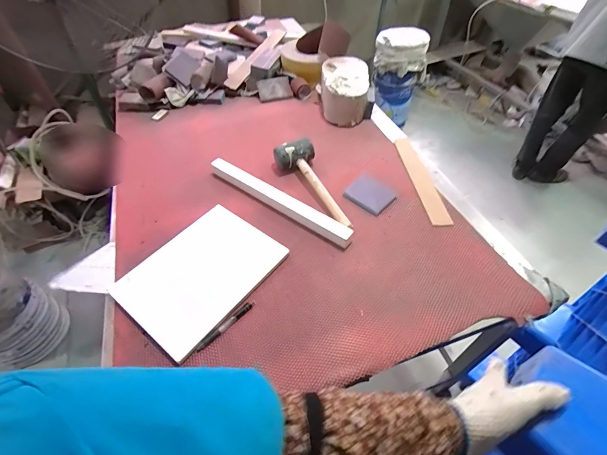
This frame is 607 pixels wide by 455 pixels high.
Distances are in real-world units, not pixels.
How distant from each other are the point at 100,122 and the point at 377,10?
1.731m

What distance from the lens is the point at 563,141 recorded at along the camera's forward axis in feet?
5.239

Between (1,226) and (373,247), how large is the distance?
5.558ft

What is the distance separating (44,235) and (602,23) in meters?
2.565

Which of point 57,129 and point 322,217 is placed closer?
point 322,217

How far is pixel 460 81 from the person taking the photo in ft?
7.853

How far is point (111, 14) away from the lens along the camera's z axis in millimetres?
1208

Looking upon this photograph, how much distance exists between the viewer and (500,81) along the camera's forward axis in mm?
2086

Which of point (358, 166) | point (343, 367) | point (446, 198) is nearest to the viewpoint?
point (343, 367)

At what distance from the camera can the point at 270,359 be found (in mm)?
630

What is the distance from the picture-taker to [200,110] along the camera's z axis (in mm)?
1194

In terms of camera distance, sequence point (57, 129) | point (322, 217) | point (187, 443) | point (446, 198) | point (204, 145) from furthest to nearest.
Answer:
point (57, 129), point (204, 145), point (446, 198), point (322, 217), point (187, 443)

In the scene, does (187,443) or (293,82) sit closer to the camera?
(187,443)

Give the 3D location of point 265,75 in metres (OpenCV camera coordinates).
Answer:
(-0.145, -0.573, 1.221)

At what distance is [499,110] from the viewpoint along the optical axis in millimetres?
2173

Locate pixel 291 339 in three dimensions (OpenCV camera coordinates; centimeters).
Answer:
(-2.5, 22.7, 65.3)

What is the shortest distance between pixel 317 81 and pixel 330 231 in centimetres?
70.1

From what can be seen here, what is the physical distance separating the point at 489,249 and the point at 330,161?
0.493 meters

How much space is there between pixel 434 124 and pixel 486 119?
0.357 m

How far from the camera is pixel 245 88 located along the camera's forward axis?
1.227m

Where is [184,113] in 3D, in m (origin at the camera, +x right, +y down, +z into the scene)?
(-0.439, -0.418, 1.192)

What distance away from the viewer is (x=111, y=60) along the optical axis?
1364 millimetres

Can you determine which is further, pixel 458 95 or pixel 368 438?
pixel 458 95
